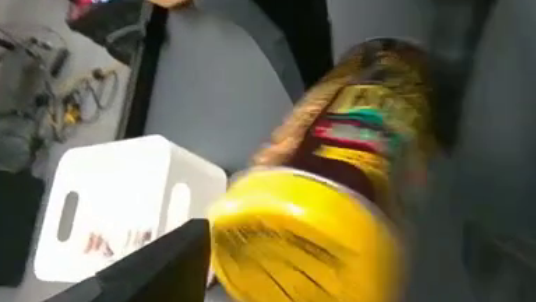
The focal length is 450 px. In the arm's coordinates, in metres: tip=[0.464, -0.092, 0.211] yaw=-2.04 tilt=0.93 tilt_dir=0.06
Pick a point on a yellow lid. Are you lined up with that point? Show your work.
Yellow lid: at (307, 253)
Going straight down, the gripper lands at: (339, 237)
Offset right in the image ≈ -0.007 m
Offset up in the image ≈ -0.005 m
Image right, in the arm's axes = (cos(yaw), sin(yaw)) = (cos(-2.04), sin(-2.04)) = (-0.452, -0.892)
Image up, in the arm's axes = (-sin(yaw), cos(yaw)) = (0.892, -0.452)
Move = offset right * image right + offset up * image up = -0.007 * (-0.452, -0.892) + (-0.005) * (0.892, -0.452) = (-0.001, 0.009) m
New position = tip + move = (0.464, -0.092) + (-0.001, 0.009) = (0.463, -0.083) m
Distance to move = sqrt((-0.001)^2 + 0.009^2) = 0.009 m
Lined up (within 0.02 m)? 0.009 < 0.02, so yes
